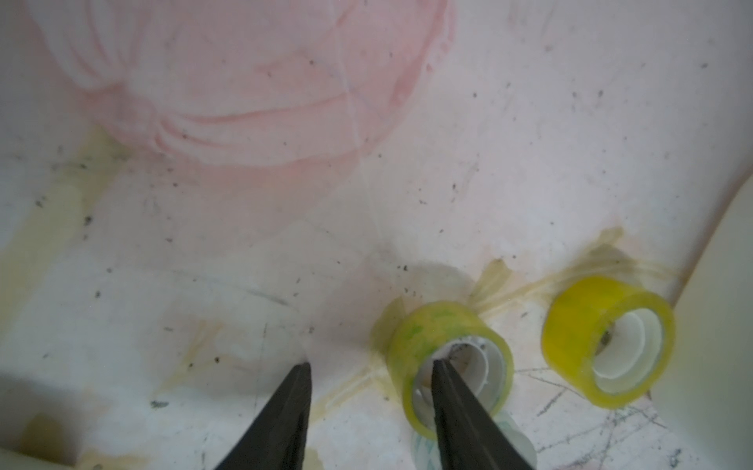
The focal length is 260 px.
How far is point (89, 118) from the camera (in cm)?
7.0
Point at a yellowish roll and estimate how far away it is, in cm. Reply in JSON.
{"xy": [626, 327], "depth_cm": 11.7}
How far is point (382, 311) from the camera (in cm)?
9.8
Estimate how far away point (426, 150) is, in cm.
9.1
